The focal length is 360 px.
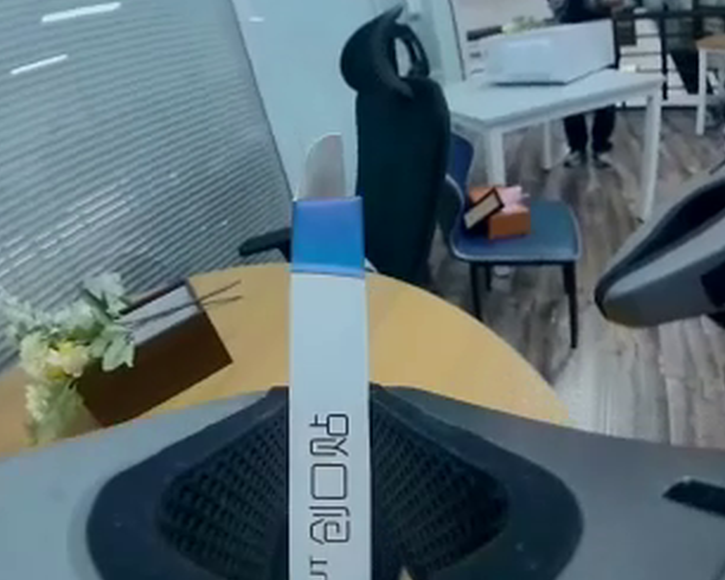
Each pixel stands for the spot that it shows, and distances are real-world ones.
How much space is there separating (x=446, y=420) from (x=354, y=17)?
6.147 feet

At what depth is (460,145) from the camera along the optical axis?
4.006 feet

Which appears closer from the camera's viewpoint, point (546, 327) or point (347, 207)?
point (347, 207)

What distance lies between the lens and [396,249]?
71.7 cm

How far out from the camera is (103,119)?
0.635 m

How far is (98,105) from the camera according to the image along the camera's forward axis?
24.24 inches

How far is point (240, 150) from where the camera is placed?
101.5cm

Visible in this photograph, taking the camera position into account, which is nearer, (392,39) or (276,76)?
(392,39)

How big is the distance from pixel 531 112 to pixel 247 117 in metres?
1.028

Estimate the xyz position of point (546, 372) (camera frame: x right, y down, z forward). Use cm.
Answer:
(62.8, 29.9, 120.8)

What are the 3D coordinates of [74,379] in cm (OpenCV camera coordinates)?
(-33.7, 12.5, 35.6)

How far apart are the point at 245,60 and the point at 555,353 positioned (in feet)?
4.825

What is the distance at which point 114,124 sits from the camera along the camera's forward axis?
665 mm

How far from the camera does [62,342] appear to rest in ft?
1.136

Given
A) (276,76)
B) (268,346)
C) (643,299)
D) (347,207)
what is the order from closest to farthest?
(347,207), (643,299), (268,346), (276,76)

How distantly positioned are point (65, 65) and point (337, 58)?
113.2 centimetres

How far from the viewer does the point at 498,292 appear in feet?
5.136

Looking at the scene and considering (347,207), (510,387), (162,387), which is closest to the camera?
(347,207)

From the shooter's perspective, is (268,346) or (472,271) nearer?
(268,346)

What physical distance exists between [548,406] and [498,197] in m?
0.907

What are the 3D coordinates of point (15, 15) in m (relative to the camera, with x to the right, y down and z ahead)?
(-0.716, -0.536, 0.389)

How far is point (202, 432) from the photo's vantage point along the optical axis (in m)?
0.081

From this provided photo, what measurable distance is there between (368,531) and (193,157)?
1.008 m
